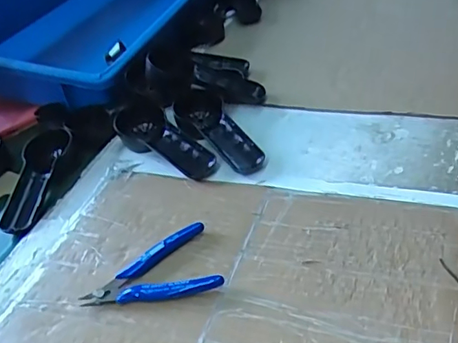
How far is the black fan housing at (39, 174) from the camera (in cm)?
59.2
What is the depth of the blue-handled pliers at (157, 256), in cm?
44.9
